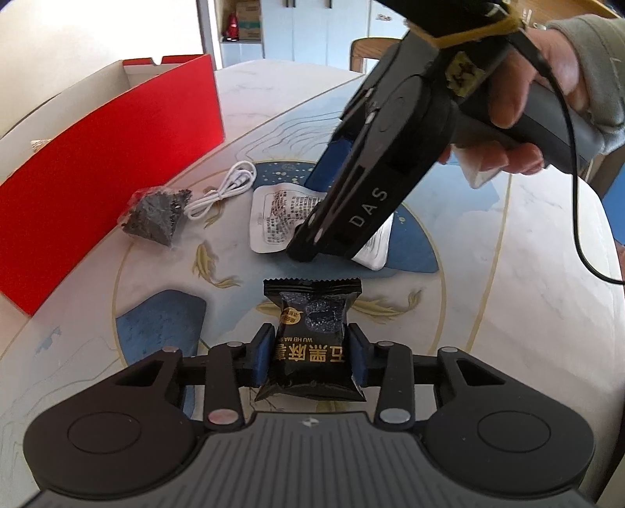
Input: Pick the farther one: the black snack packet seen at (312, 344) or point (299, 235).
Output: point (299, 235)
Input: What's the distance to point (367, 152) from the camera position (centimetres)? Roughly is fine.
Output: 12 cm
Input: Compute the depth of point (508, 143) in camera coordinates. Report lengths in centimetres. Roughly is fine.
Output: 12 cm
Input: So how far away from us is point (168, 357) in this picture (centimetres)? Roughly is fine.
Output: 8 cm
Input: Depth check: is point (311, 127) in front of point (265, 287) from the camera's point of view? Write 1 for yes and 0 for no.
Output: 0
Input: Can you measure the black snack packet seen at (312, 344) to point (367, 152) (centimetres)? Roughly is fine.
Output: 9 cm
Input: how far is point (170, 231) from point (299, 235) in real life
Report lengths in centimetres. Roughly is fine.
Output: 10 cm
Input: Let me check the distance from point (265, 287) to point (168, 357). Report lengths in centimetres. Roughly is fine.
Output: 8 cm
